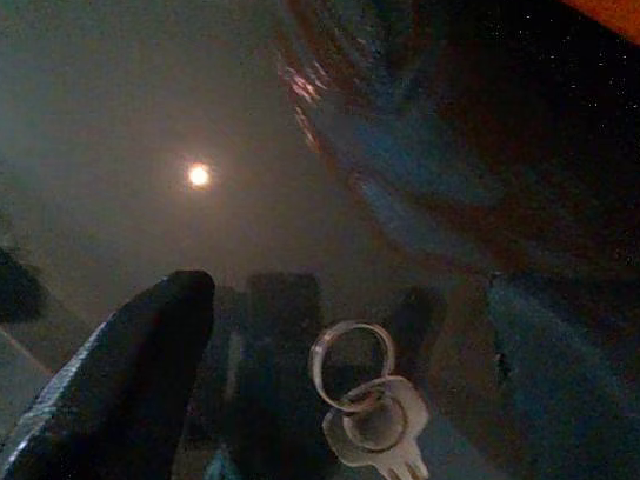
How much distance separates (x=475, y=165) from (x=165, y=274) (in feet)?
0.307

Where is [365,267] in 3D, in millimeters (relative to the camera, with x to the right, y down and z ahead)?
(12, 8, 131)

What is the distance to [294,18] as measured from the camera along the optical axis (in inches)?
5.66

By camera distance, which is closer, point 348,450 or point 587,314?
point 587,314

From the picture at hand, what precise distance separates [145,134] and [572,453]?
124 mm

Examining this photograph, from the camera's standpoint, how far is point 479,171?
0.460 feet

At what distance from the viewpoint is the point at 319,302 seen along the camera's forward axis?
128mm

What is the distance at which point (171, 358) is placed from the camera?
0.259 feet

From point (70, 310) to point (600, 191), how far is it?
15.1cm

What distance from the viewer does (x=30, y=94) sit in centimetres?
13.3

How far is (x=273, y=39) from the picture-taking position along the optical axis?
14.3 centimetres

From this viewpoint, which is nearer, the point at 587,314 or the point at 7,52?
the point at 587,314

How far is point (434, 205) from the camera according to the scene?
13.7 centimetres

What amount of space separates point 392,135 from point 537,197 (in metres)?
0.046

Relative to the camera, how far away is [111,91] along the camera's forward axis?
0.444 feet

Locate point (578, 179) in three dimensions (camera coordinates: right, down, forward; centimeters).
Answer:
(7.6, -1.8, 14.0)

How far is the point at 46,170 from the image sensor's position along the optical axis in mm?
129

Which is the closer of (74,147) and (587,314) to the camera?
(587,314)

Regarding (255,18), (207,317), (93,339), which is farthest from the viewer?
(255,18)

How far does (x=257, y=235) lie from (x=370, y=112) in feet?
0.165

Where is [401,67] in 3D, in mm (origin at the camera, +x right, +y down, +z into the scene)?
(25, -52, 144)

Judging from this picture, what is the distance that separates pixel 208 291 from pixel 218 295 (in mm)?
25

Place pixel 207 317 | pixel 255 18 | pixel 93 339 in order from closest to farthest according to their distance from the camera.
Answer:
1. pixel 93 339
2. pixel 207 317
3. pixel 255 18
